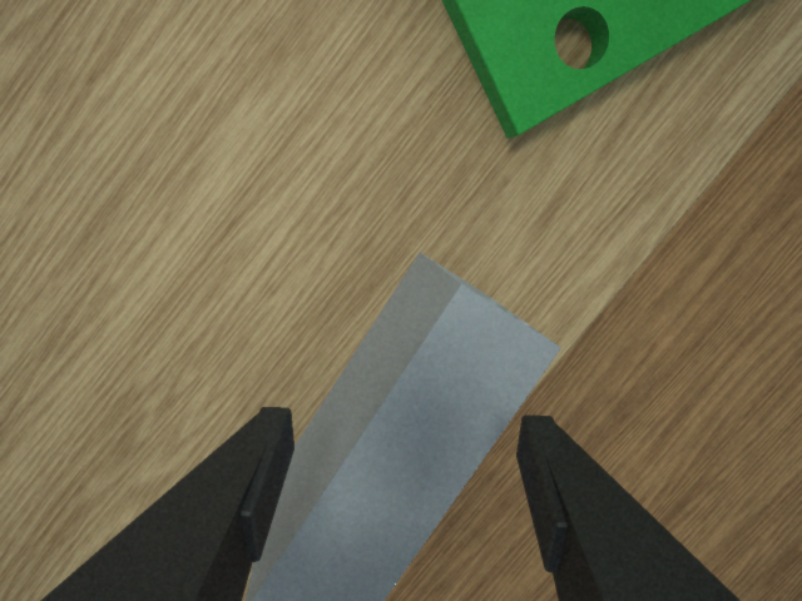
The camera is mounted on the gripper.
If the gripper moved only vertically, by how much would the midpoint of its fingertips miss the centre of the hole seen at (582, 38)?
13.6 cm
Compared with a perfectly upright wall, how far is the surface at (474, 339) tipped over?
90 deg
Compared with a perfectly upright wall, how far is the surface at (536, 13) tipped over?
90 deg
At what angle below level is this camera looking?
75 deg
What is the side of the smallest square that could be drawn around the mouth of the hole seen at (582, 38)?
2.2 cm
